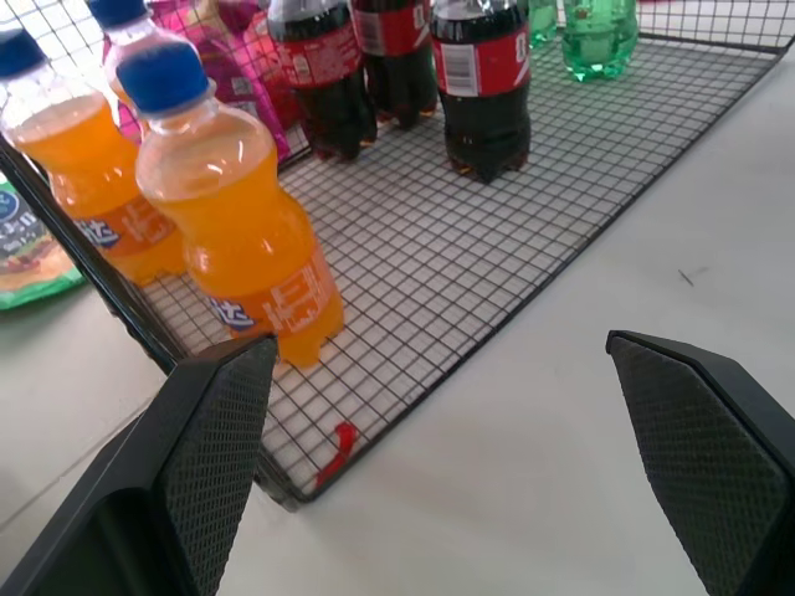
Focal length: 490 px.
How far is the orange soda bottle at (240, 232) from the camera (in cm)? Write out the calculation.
Real size: about 16.0 cm
Edges: (148, 48), (307, 365)
Apparent size = sqrt((307 - 148)^2 + (365 - 48)^2) = 355 px
Depth = focal length * real size / apparent size = 490 * 16.0 / 355 = 22.1 cm
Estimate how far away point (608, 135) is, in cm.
35.9
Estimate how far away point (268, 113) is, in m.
0.406
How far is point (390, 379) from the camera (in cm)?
24.9
